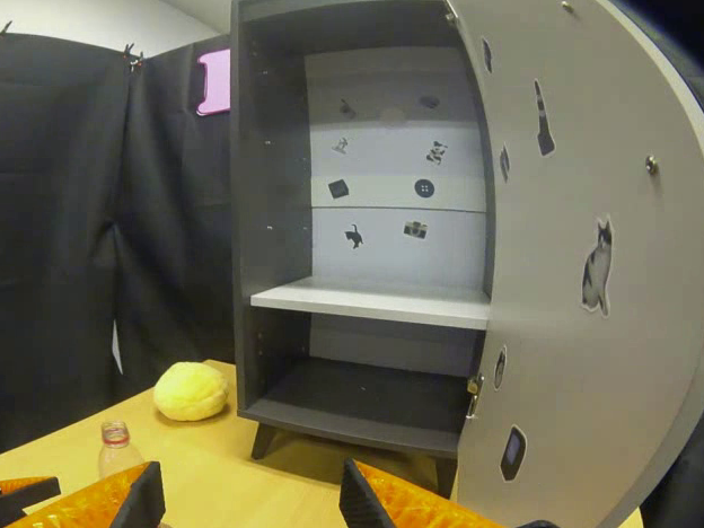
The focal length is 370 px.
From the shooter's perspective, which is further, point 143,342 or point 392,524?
point 143,342

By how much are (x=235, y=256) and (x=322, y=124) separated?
381 mm

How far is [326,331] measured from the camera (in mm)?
675

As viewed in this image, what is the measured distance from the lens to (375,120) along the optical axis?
2.113 feet

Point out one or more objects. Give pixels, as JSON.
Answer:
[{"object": "open door", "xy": [589, 244]}]

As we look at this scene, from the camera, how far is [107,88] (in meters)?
0.890

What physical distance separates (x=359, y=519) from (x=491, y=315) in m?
0.337

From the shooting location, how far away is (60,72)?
72.1cm

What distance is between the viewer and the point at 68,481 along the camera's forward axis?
1.159 feet

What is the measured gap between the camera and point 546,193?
8.78 inches

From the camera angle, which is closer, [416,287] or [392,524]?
[392,524]

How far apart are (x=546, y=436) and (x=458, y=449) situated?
0.299m

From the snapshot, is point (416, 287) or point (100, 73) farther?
point (100, 73)

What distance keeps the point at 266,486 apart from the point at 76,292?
2.636 ft

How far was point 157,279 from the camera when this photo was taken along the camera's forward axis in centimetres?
84.7

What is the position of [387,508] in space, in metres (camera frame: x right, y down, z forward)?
(0.018, 0.088, 0.093)

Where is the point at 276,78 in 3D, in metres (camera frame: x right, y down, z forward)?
(-0.101, -0.371, 0.545)

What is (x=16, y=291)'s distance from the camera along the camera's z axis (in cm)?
69.3
